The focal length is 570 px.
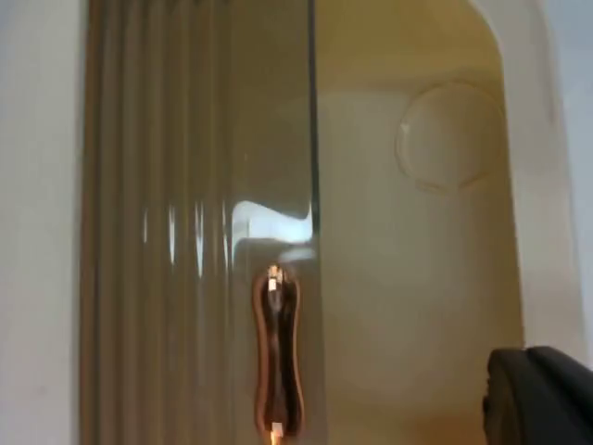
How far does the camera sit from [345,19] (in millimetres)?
384

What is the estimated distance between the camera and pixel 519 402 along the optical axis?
0.314 ft

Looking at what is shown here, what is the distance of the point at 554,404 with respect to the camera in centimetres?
9.2

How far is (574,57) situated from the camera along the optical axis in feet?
1.115

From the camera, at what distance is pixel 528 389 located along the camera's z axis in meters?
0.098

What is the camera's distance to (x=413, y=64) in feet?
1.262

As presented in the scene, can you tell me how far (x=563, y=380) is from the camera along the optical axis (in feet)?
0.330

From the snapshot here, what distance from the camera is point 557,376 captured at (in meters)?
0.102

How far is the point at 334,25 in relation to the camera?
384 mm
